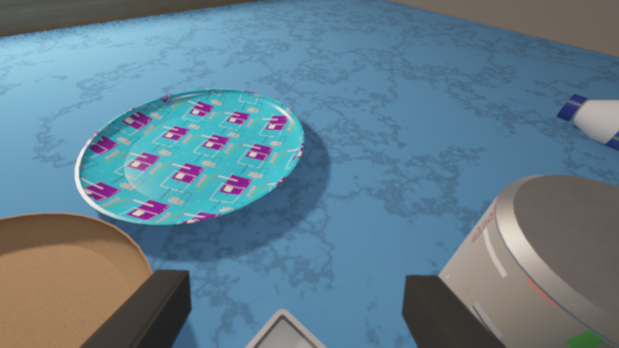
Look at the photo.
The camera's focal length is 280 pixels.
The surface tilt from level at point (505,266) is 90 deg.
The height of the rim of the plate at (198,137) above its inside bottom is 1.5 cm.
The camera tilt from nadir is 46 deg.
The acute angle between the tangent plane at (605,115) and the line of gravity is 28 deg.
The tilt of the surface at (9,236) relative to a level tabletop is 31 deg.
